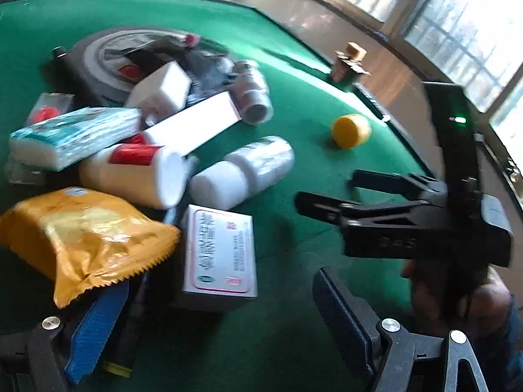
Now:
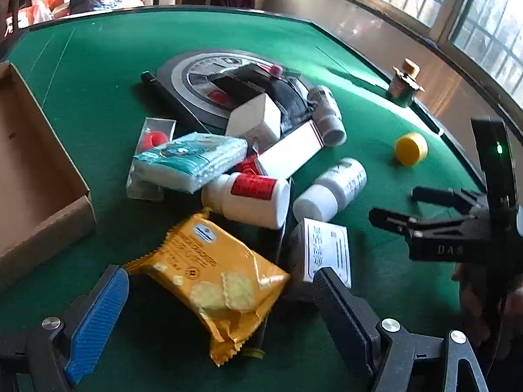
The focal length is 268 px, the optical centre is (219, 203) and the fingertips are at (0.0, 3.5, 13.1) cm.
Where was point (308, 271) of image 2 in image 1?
[191, 278]
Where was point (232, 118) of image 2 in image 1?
[134, 90]
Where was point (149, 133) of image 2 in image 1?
[42, 109]
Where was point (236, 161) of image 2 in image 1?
[123, 132]
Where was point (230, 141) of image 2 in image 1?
[118, 110]
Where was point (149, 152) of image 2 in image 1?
[27, 128]
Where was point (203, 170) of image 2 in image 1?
[72, 140]
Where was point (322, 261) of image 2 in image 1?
[212, 262]
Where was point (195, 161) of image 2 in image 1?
[66, 131]
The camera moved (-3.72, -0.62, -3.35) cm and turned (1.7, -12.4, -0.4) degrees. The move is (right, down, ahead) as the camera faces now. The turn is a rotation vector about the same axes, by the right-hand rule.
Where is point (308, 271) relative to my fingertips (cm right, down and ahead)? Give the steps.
In image 1: (191, 278)
Lens distortion: too large to triangulate
Estimated depth: about 14.5 cm
Right of the camera: about 5.1 cm
Down from the camera: about 3.9 cm
From the fingertips = (right, down, depth) - fingertips = (5.1, 3.9, 14.5) - (0.0, 3.5, 13.1) = (5.1, 0.4, 1.4) cm
Between the fingers? no
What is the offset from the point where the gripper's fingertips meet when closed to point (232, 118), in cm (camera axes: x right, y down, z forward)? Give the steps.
In image 1: (134, 90)
Lens distortion: too large to triangulate
Estimated depth: about 24.8 cm
Right of the camera: about 1.2 cm
Down from the camera: about -8.2 cm
From the fingertips = (right, down, depth) - fingertips = (1.2, -8.2, 24.8) - (0.0, 3.5, 13.1) = (1.2, -11.7, 11.7) cm
Between the fingers? no
